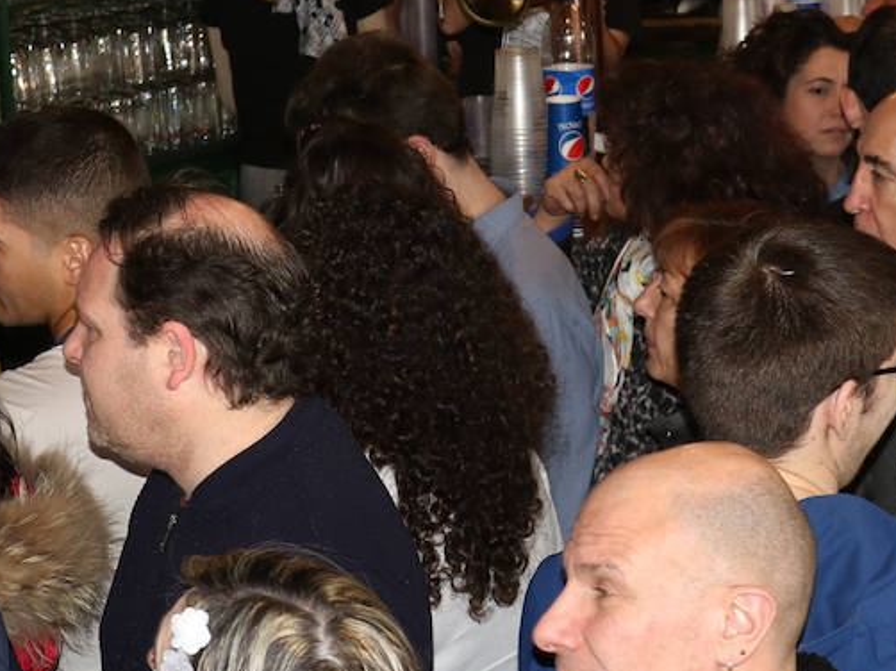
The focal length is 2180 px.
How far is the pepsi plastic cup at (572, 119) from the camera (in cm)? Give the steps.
Edges: (555, 63), (555, 175)
Actual size ≈ 21.6 cm
Apparent size = 175 − 63 = 112 px
Distance from the camera = focal length × actual size ÷ apparent size = 2180 × 21.6 ÷ 112 = 420.4 cm
